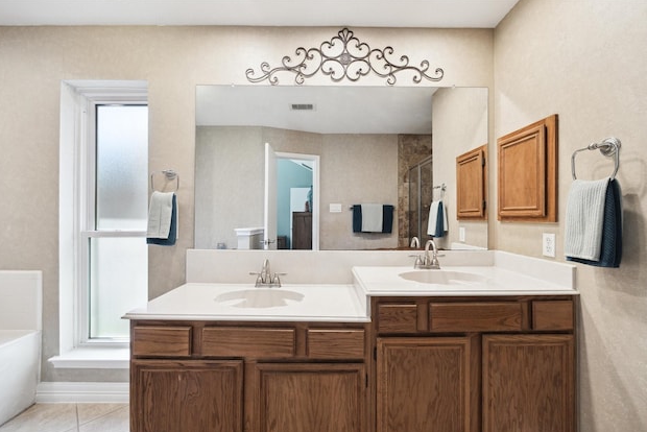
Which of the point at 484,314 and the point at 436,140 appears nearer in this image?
the point at 484,314

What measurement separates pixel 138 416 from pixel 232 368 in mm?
439

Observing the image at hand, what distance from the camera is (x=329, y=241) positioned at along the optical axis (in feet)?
7.30

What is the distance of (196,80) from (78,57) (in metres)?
0.74

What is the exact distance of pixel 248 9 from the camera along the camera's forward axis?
80.8 inches

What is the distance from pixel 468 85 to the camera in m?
2.25

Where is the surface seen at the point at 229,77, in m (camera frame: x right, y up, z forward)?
(-0.57, 0.83, 2.21)

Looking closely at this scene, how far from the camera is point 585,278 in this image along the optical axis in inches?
60.6

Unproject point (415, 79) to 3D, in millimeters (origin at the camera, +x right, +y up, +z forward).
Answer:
(559, 825, 2232)

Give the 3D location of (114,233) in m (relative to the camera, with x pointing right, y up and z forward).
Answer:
(-1.38, -0.11, 2.41)

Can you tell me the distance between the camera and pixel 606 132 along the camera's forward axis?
1.42m

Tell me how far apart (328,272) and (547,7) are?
1.75 m

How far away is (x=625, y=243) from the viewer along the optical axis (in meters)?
1.33

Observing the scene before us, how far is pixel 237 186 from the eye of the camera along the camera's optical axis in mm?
2194

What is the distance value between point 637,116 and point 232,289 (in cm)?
194

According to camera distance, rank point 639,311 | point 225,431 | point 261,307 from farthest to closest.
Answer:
point 261,307 → point 225,431 → point 639,311

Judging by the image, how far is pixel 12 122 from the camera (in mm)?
2233

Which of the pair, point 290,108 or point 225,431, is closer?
point 225,431

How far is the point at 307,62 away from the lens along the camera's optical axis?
87.3 inches

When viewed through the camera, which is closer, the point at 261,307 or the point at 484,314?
the point at 484,314

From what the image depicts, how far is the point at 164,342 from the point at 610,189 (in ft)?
6.02

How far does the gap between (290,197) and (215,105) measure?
721mm

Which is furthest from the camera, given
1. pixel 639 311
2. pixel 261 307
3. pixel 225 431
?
pixel 261 307
